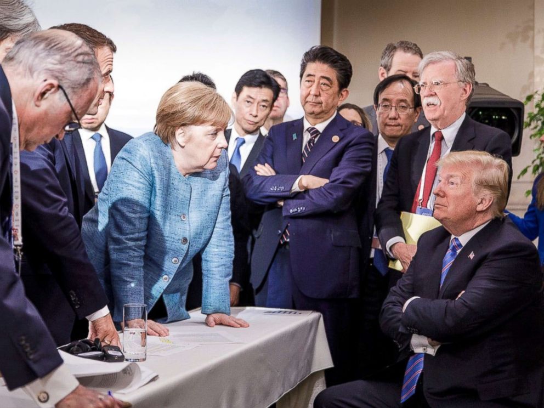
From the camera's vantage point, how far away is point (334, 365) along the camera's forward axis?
3096 millimetres

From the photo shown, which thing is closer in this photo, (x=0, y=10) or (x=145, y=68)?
(x=0, y=10)

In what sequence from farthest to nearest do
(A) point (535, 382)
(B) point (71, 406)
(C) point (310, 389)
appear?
(C) point (310, 389) → (A) point (535, 382) → (B) point (71, 406)

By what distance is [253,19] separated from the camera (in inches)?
163

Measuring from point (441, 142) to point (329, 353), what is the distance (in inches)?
40.1

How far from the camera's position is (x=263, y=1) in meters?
4.25

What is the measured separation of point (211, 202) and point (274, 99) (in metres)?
1.47

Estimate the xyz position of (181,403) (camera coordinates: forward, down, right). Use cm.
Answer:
(168, 46, -21)

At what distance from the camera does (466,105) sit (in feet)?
10.4

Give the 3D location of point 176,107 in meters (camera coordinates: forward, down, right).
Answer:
(2.37, -0.32, -0.31)

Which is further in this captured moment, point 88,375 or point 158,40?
point 158,40

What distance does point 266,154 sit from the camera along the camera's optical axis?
336cm

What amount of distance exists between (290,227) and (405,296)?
0.69 metres

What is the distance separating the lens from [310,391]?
9.00 feet

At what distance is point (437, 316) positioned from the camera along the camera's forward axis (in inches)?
91.5

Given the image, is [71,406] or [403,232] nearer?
[71,406]

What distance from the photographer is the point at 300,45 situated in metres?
4.68

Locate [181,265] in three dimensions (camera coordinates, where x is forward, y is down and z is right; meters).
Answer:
(2.43, 0.21, -0.30)

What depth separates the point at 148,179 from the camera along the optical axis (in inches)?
90.4

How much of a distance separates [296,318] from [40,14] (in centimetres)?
160

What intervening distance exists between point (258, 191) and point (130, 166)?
3.13 ft

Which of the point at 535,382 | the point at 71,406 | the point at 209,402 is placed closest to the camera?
the point at 71,406

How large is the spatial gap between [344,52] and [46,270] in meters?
4.93
